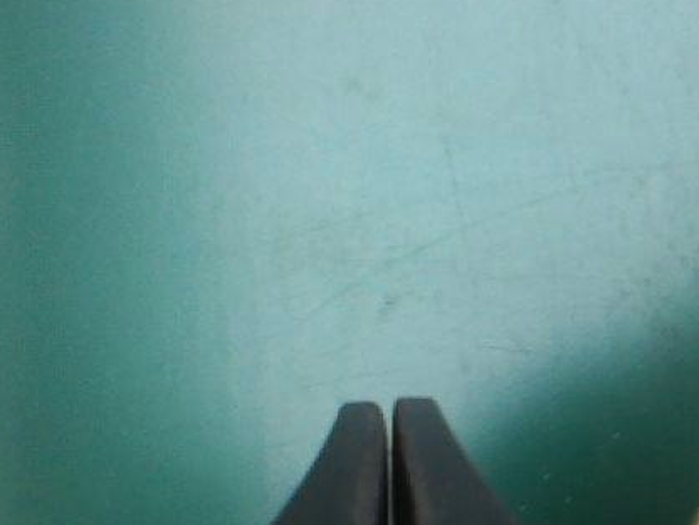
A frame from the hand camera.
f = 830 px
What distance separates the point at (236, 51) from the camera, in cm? Approximately 30.0 cm.
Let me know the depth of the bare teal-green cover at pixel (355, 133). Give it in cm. Roughly 30.0 cm.
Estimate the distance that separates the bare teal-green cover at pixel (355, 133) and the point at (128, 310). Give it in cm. Around 10.0 cm, point to point.
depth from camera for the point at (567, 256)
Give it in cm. Maybe 30.3 cm.
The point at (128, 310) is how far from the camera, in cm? Looks like 27.0 cm.
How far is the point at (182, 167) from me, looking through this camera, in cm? The point at (182, 167) sits about 28.5 cm away.
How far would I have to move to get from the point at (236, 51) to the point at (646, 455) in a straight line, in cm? Estimated: 20.4 cm.
